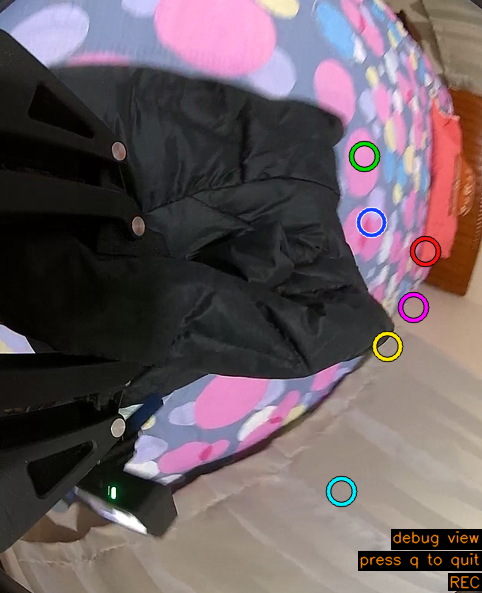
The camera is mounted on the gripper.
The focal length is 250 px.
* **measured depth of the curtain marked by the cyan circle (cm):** 42.4
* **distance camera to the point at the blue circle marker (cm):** 52.1
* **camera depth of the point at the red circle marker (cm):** 103.7
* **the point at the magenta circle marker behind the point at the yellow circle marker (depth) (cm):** 33.5
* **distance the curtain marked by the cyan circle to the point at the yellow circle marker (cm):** 63.3
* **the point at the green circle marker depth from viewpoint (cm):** 41.5
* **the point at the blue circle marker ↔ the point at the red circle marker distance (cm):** 85.1
